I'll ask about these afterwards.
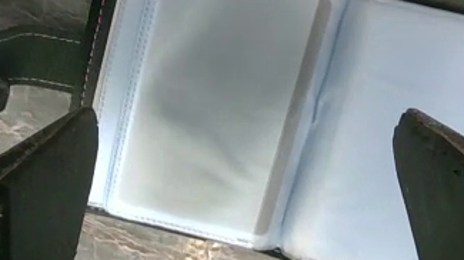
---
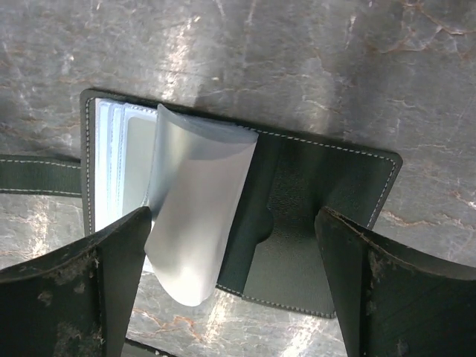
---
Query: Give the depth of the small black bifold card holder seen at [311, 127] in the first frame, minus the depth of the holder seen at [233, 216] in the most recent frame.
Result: 0.041m
